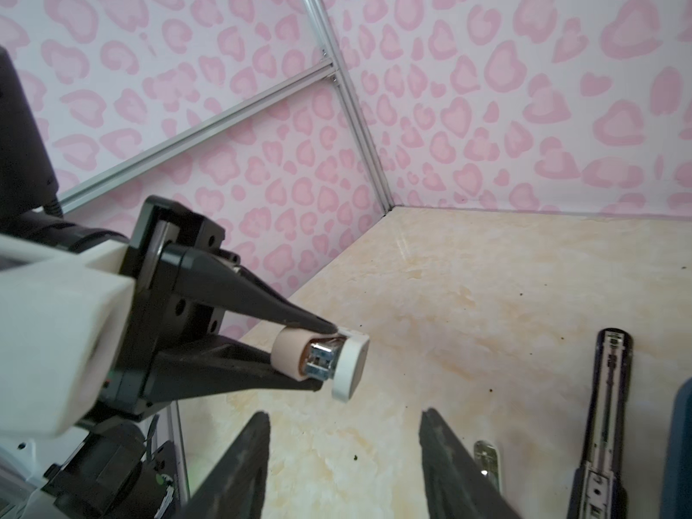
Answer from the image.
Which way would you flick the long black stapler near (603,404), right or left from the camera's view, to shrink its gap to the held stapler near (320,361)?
left
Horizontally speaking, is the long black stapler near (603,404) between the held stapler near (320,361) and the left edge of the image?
no
